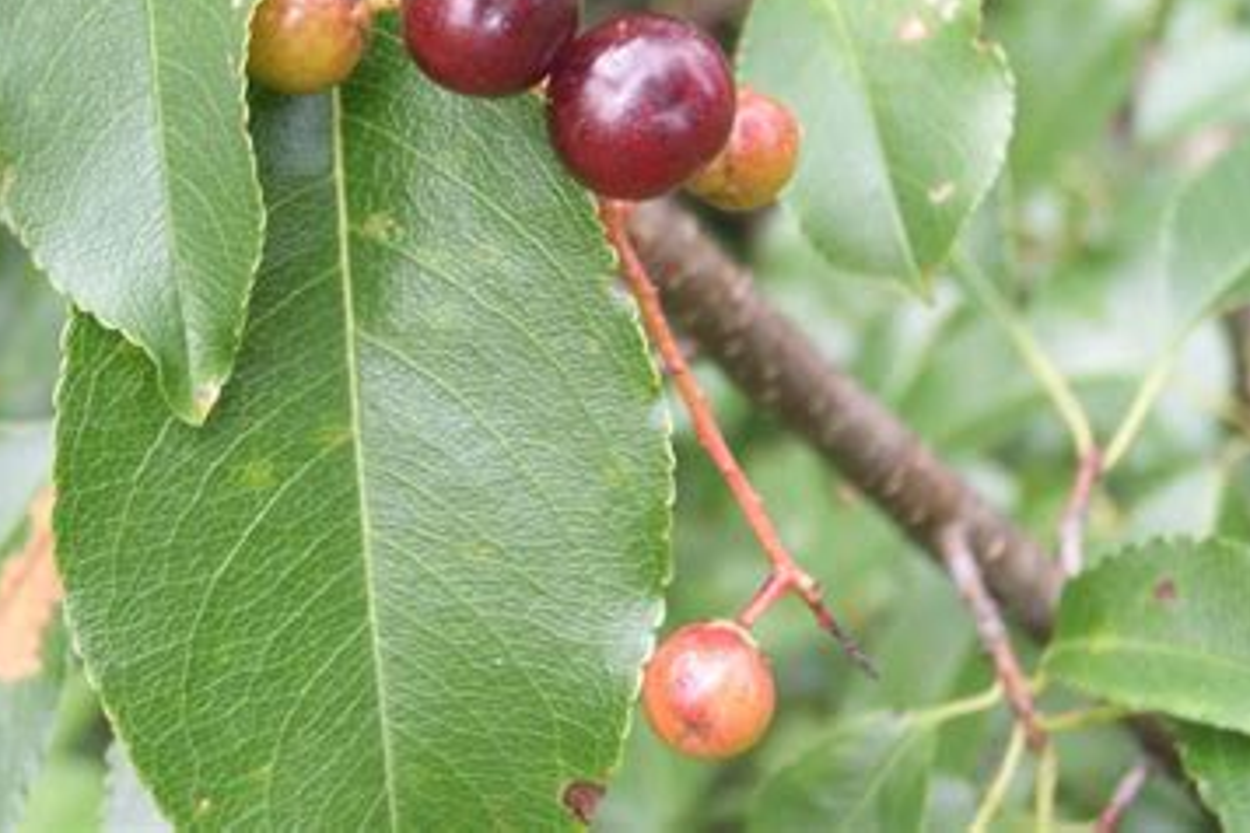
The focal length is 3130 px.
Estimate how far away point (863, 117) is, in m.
0.204
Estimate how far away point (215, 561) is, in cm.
16.1
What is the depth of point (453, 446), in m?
0.162
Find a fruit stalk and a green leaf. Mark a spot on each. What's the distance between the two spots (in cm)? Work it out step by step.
Fruit stalk: pixel (719, 446), depth ≈ 16.6 cm
Green leaf: pixel (127, 57), depth ≈ 15.6 cm
Difference across the image ≈ 3.6 cm
Depth difference = 16.6 - 15.6 = 1.0 cm
Distance = sqrt(difference across the image^2 + depth difference^2) = sqrt(3.6^2 + 1.0^2) = 3.7 cm
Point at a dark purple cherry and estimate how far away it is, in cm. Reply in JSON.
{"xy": [639, 106], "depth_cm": 15.5}
